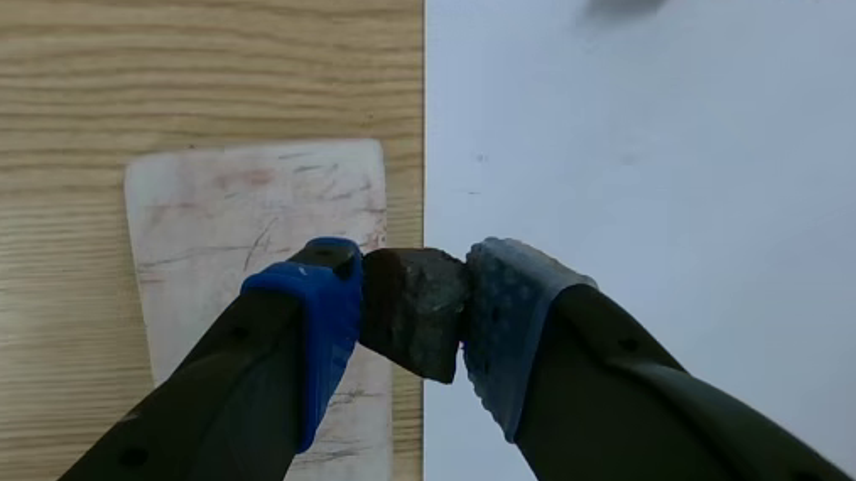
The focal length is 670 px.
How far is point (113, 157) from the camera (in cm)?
16.5
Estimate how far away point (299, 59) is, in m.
0.160
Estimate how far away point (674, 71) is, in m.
0.168
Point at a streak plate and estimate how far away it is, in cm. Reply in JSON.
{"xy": [249, 237], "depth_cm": 16.2}
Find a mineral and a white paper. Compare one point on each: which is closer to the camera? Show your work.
Mineral: pixel (407, 308), depth ≈ 14.1 cm
White paper: pixel (639, 145), depth ≈ 17.3 cm
Compare the depths: 14.1 < 17.3
Closer to the camera: mineral
